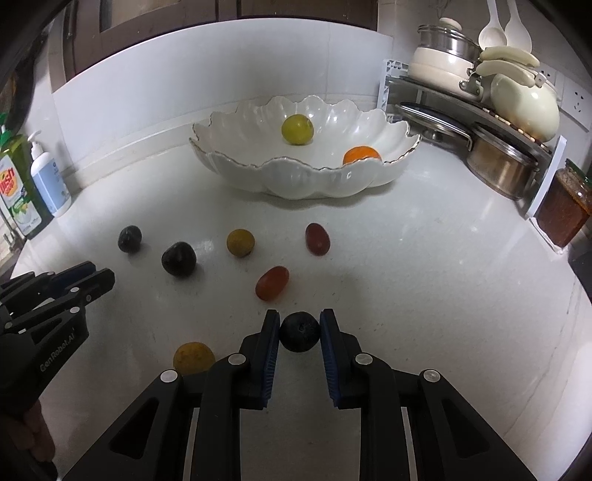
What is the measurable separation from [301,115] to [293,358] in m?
0.313

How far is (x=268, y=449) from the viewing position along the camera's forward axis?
0.301 feet

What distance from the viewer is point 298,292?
0.163m

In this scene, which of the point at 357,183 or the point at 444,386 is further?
the point at 357,183

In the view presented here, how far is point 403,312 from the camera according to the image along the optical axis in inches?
5.92

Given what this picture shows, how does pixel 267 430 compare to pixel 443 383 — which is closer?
pixel 443 383

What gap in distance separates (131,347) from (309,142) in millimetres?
342

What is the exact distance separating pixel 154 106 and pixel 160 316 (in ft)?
1.312

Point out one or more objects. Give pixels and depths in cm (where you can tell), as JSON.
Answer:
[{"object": "metal rack", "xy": [477, 118]}, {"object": "green grape", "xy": [297, 128], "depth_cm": 29.1}, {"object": "small orange", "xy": [361, 154]}, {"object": "small yellow fruit", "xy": [241, 242], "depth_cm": 17.4}, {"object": "white scalloped bowl", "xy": [307, 178], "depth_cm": 16.9}, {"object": "jar", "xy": [564, 207]}]

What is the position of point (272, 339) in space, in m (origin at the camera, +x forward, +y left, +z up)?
(0.089, 0.011, -0.035)

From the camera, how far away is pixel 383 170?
0.600ft

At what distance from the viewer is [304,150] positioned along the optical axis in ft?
1.000

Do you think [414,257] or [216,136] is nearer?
[414,257]

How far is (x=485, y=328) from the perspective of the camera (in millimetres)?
135

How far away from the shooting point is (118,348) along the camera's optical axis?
0.405ft

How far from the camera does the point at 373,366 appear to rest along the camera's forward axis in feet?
0.223

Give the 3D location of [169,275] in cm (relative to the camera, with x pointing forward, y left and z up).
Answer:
(17.1, 11.0, -1.8)

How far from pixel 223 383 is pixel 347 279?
0.127 meters
